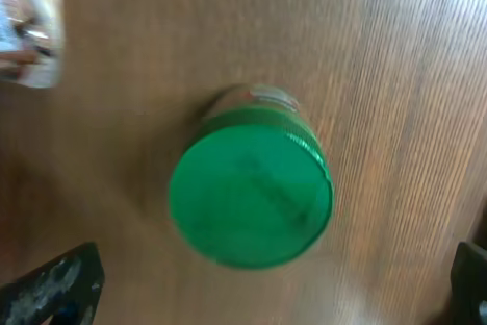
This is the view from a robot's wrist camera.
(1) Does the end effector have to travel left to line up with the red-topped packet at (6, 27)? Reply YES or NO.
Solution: YES
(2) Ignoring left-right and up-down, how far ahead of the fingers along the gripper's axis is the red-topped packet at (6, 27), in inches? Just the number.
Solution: 3.3
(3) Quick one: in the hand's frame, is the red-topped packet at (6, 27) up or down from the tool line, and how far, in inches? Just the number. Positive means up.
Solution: 2.1
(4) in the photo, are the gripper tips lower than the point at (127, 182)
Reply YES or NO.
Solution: YES
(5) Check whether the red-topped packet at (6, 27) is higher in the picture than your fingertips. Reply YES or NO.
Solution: YES
